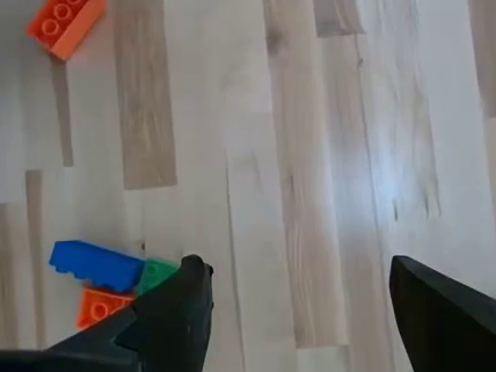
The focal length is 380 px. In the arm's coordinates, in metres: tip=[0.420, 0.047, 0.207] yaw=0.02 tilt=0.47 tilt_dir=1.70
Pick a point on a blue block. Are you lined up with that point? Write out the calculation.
Blue block: at (96, 265)
Where the gripper would land: (291, 260)
Gap right in the image ~ -0.151 m
Gap up in the image ~ -0.004 m
Image right, in the arm's axes = (cos(yaw), sin(yaw)) = (cos(0.02), sin(0.02)) = (1.000, 0.020)
Image up, in the arm's axes = (-sin(yaw), cos(yaw)) = (-0.020, 1.000)
Move = gap right * image right + gap up * image up = -0.151 * (1.000, 0.020) + (-0.004) * (-0.020, 1.000) = (-0.151, -0.007) m
Goal = tip + move = (0.420, 0.047) + (-0.151, -0.007) = (0.269, 0.040) m
Distance to move = sqrt((-0.151)**2 + (-0.007)**2) = 0.151 m
Lined up (within 0.02 m)? 0.151 >= 0.02, so no
